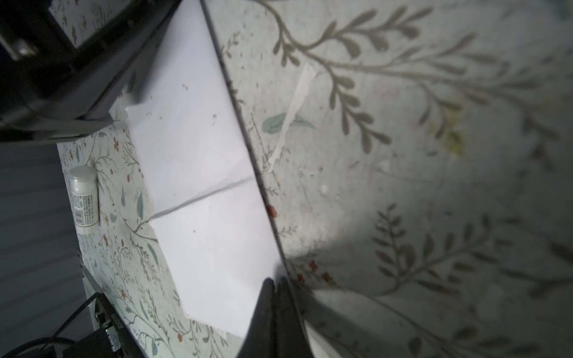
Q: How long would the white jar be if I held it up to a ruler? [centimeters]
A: 9.6
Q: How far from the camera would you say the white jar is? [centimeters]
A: 25.2
